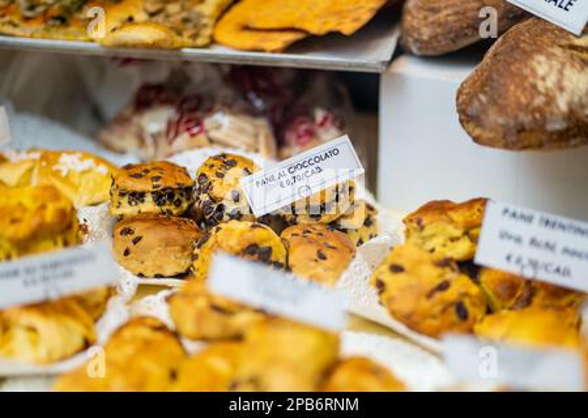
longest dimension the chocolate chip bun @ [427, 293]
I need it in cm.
7.4 cm
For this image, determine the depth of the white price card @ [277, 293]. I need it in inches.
26.8 in
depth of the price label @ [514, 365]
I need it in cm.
66.2 cm
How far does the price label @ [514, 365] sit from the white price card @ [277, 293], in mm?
148 mm
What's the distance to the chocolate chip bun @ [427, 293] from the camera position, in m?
0.725 m
